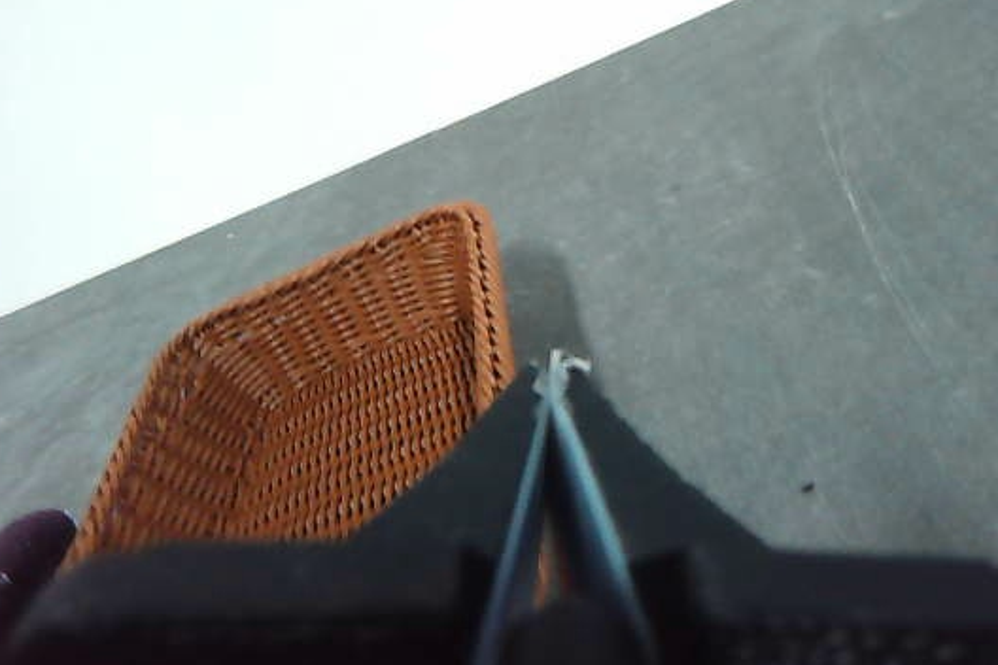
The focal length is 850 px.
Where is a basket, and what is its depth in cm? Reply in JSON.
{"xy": [316, 393], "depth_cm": 45.6}
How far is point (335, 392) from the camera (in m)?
0.450
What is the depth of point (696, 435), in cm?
34.3
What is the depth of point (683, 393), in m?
0.365
